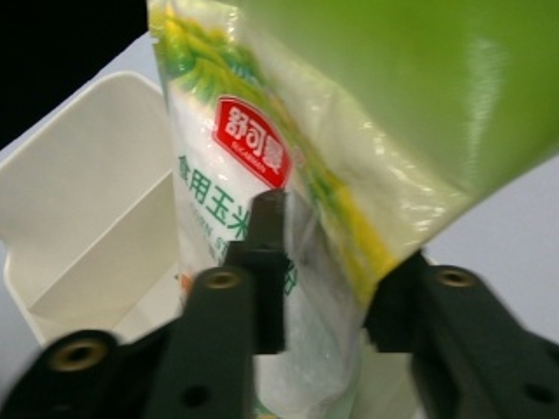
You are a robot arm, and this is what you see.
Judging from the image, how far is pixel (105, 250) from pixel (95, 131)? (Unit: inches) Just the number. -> 3.0
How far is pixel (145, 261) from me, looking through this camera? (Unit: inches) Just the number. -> 9.6
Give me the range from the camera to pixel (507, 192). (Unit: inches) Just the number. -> 8.9
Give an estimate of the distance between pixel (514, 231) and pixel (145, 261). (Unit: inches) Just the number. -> 8.8
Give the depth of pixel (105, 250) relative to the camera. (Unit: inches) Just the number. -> 8.6
